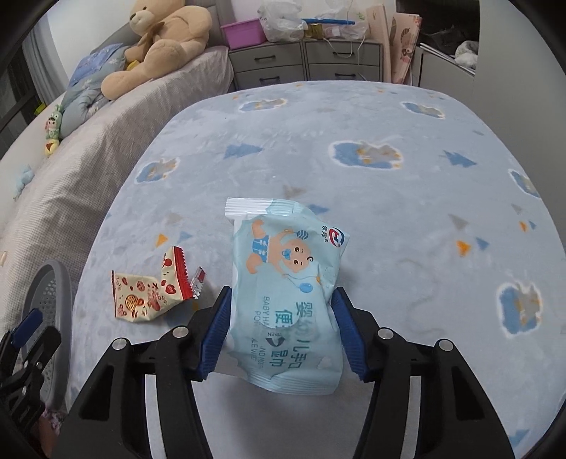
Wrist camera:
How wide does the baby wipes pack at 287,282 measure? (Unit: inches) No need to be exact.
A gripper closing on the baby wipes pack at 287,282 needs an opening of about 2 in.
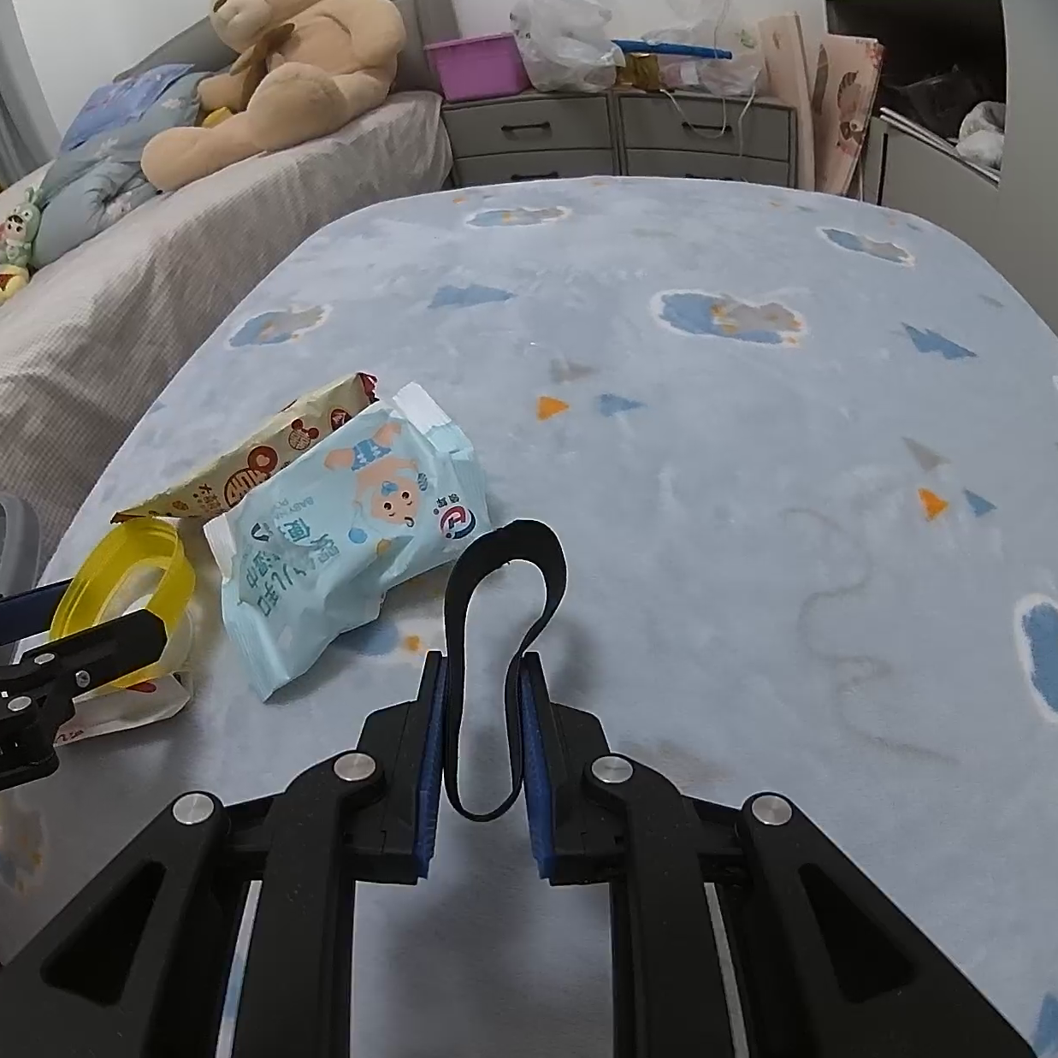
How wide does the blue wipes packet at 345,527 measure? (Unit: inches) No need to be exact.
A gripper closing on the blue wipes packet at 345,527 needs an opening of about 2 in.
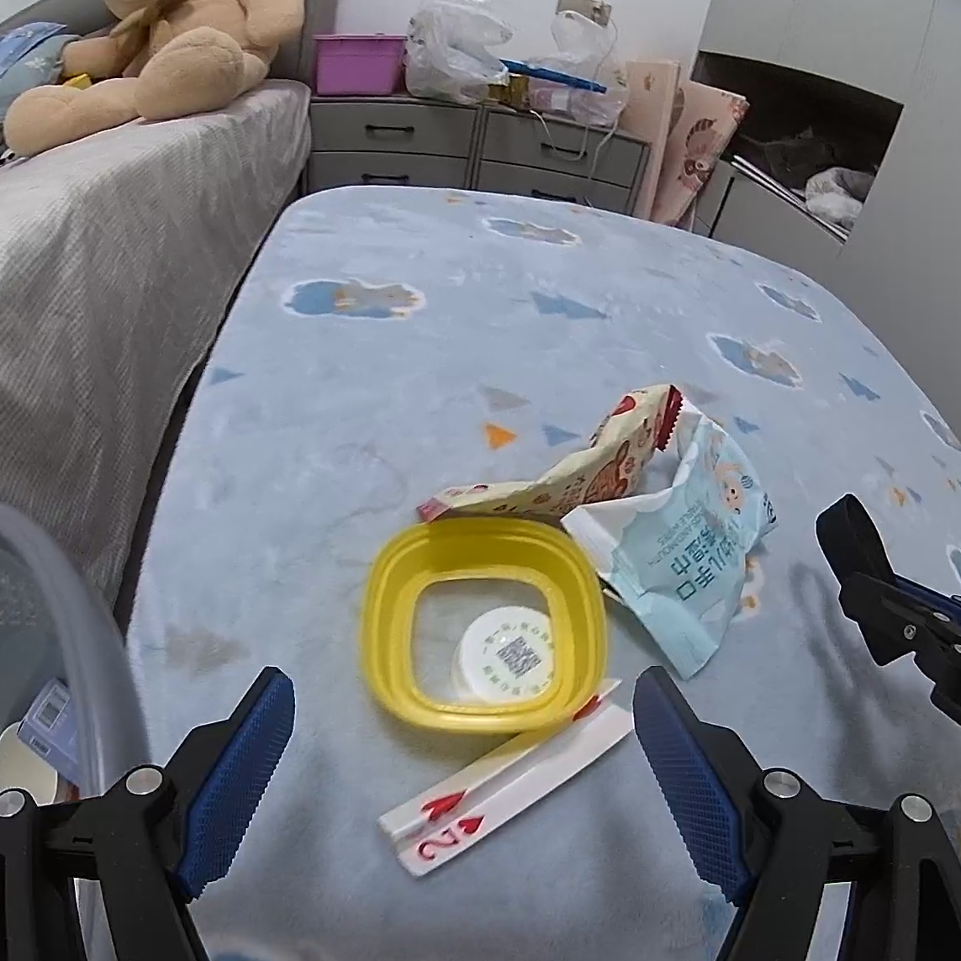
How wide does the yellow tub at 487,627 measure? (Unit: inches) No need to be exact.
A gripper closing on the yellow tub at 487,627 needs an opening of about 3 in.
